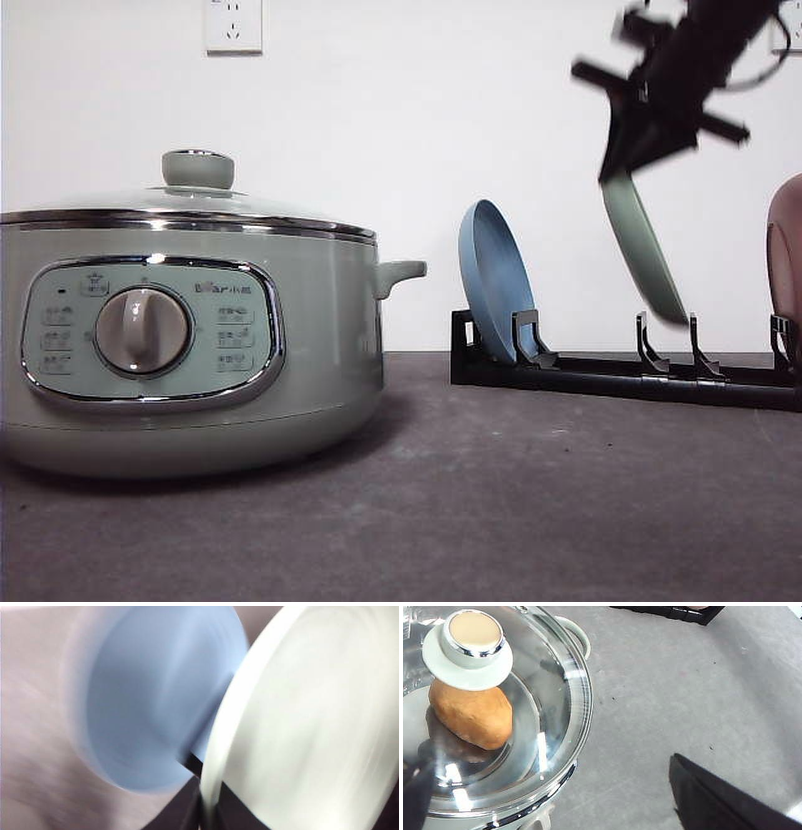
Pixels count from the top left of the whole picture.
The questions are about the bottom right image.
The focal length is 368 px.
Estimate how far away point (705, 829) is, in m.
0.102
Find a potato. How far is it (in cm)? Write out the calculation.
Pixel: (471, 714)
Opposite edges: (434, 710), (511, 721)
Size in the image = √((511 - 434)² + (721 - 710)²) = 78 px
Physical size ≈ 7.6 cm
Depth = focal length × physical size / size in the image = 368 × 7.6 / 78 = 35.9 cm
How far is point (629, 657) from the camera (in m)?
0.620
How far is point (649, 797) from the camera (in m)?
0.481
